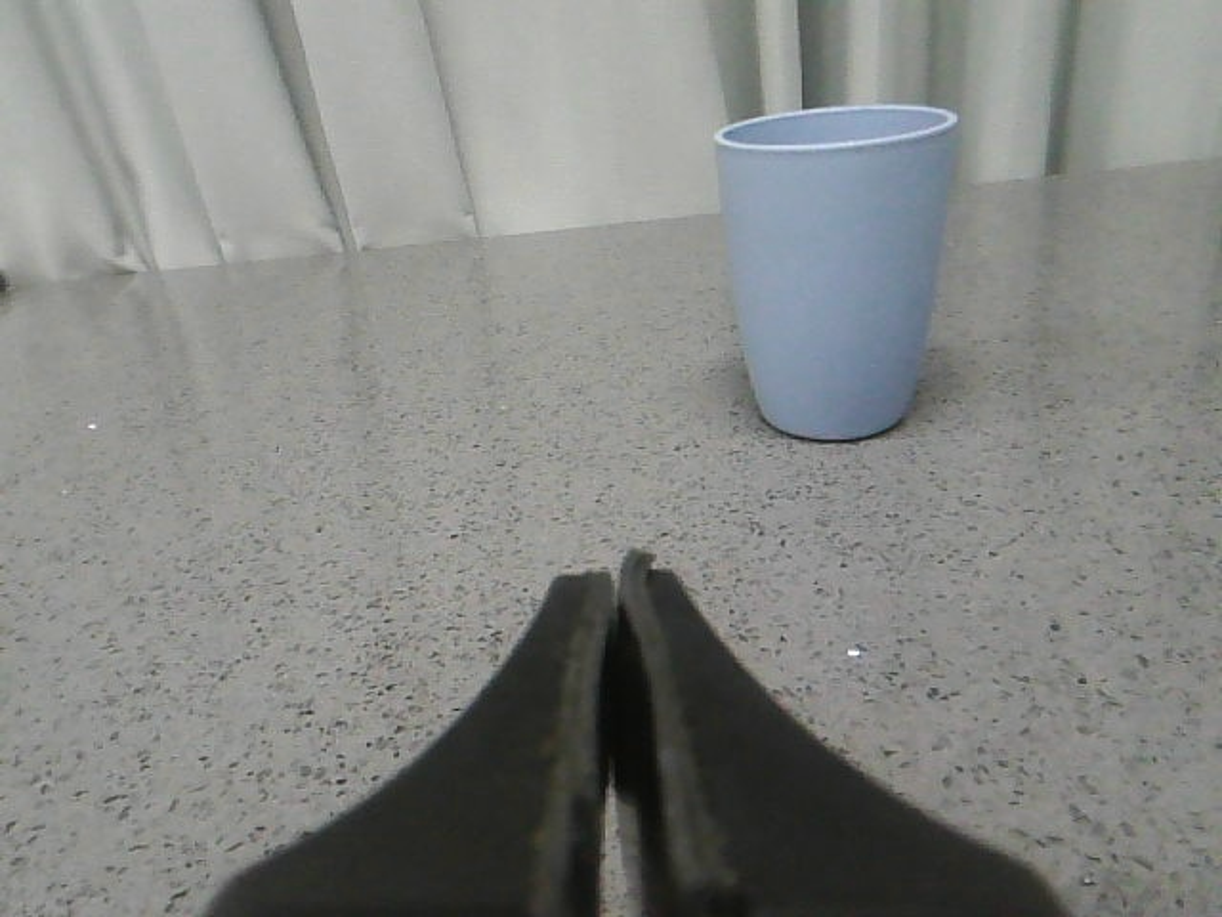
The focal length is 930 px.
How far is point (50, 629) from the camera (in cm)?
27.6
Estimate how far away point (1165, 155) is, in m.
0.684
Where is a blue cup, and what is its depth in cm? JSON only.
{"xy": [833, 191], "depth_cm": 28.3}
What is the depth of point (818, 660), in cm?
22.9
